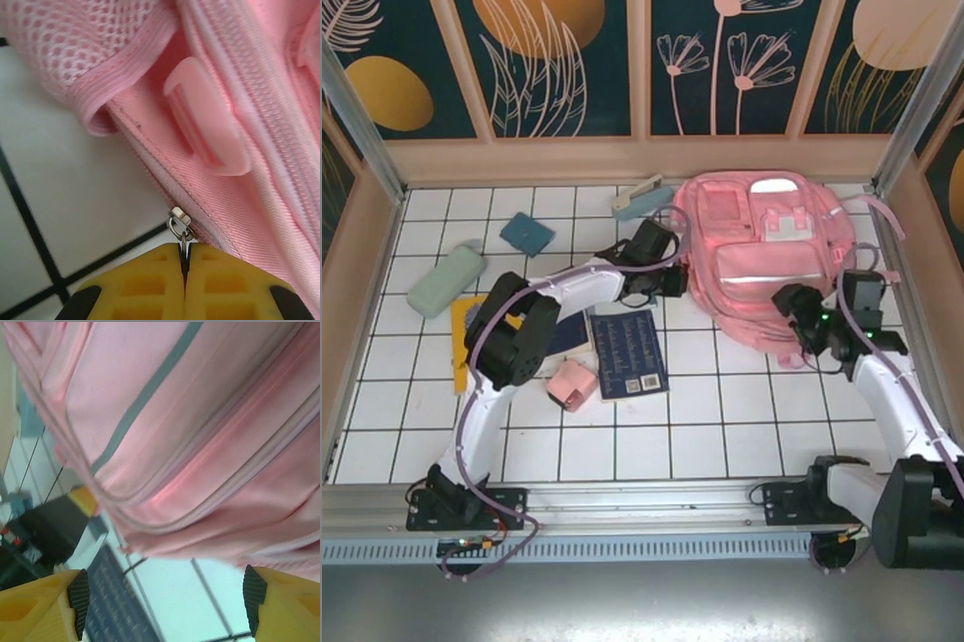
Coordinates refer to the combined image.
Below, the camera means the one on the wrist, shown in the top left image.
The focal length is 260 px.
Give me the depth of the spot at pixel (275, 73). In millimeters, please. 70
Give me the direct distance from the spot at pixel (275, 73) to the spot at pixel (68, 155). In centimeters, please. 8
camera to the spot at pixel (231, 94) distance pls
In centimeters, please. 7
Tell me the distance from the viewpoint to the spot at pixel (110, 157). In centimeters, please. 12
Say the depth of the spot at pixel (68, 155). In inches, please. 4
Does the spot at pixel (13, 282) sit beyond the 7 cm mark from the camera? yes
